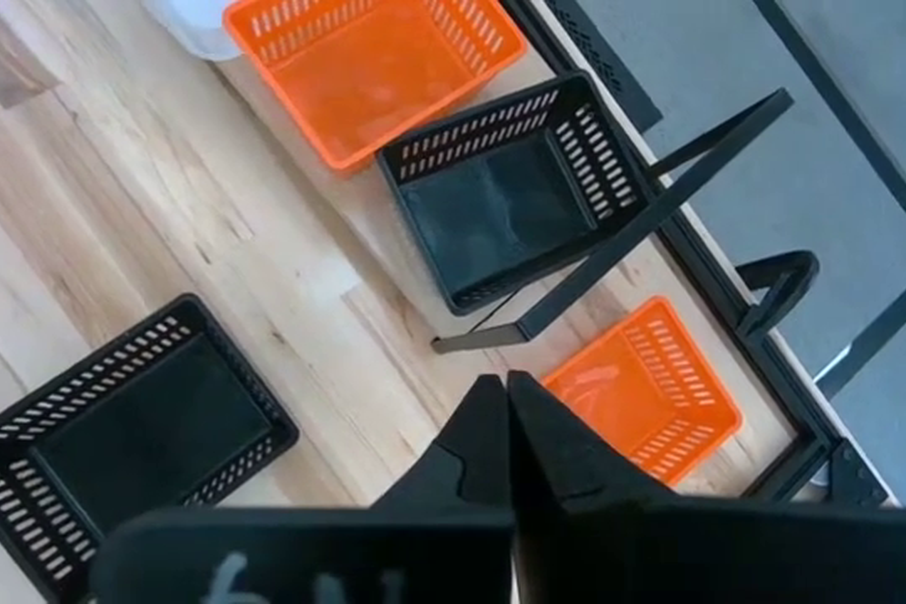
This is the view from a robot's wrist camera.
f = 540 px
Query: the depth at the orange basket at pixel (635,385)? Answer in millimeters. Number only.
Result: 437
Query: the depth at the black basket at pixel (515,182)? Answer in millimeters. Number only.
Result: 394
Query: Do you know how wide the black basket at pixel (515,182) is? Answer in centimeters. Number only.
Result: 15.1
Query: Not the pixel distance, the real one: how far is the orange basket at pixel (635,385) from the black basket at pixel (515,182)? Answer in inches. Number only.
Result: 7.5
